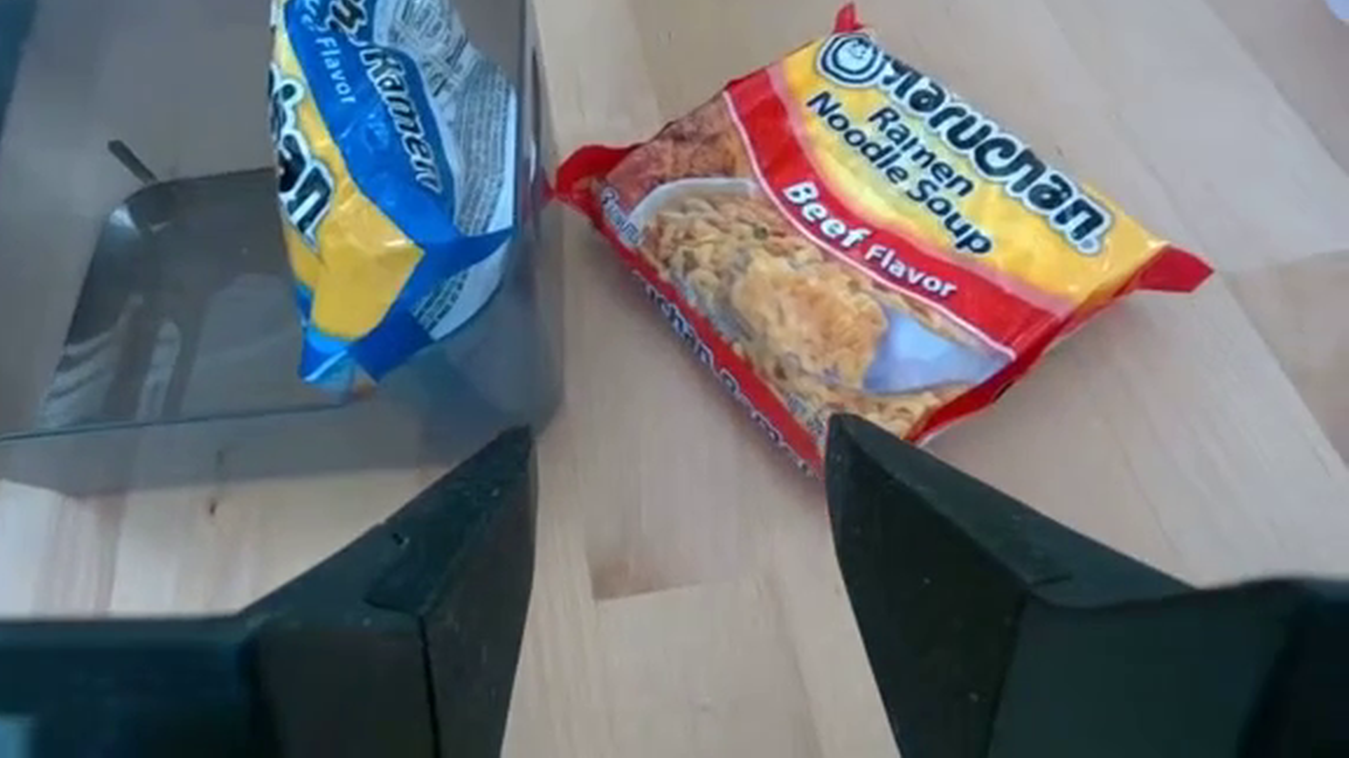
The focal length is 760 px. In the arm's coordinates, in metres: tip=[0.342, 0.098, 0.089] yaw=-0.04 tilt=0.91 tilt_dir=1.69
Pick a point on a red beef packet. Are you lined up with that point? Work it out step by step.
Red beef packet: pixel (880, 232)
Where the gripper would land if lowered straight down: (718, 602)
Error right in the picture ≈ 0.052 m
Error up in the picture ≈ 0.086 m
Picture right, in the arm's axes = (cos(yaw), sin(yaw)) = (cos(-0.04), sin(-0.04)) = (0.999, -0.040)
Picture up, in the arm's axes = (-sin(yaw), cos(yaw)) = (0.040, 0.999)
Move = error right * picture right + error up * picture up = 0.052 * (0.999, -0.040) + 0.086 * (0.040, 0.999) = (0.055, 0.084) m
New position = tip + move = (0.342, 0.098) + (0.055, 0.084) = (0.397, 0.182) m
Distance to move = sqrt(0.055^2 + 0.084^2) = 0.100 m
Lined up (within 0.02 m)? 0.100 >= 0.02, so no
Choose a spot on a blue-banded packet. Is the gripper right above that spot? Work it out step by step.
Blue-banded packet: pixel (372, 139)
Where the gripper would land if lowered straight down: (718, 602)
Error right in the picture ≈ -0.053 m
Error up in the picture ≈ 0.065 m
Picture right, in the arm's axes = (cos(yaw), sin(yaw)) = (cos(-0.04), sin(-0.04)) = (0.999, -0.040)
Picture up, in the arm's axes = (-sin(yaw), cos(yaw)) = (0.040, 0.999)
Move = error right * picture right + error up * picture up = -0.053 * (0.999, -0.040) + 0.065 * (0.040, 0.999) = (-0.050, 0.067) m
New position = tip + move = (0.342, 0.098) + (-0.050, 0.067) = (0.292, 0.165) m
Distance to move = sqrt((-0.050)^2 + 0.067^2) = 0.084 m
Lined up (within 0.02 m)? 0.084 >= 0.02, so no
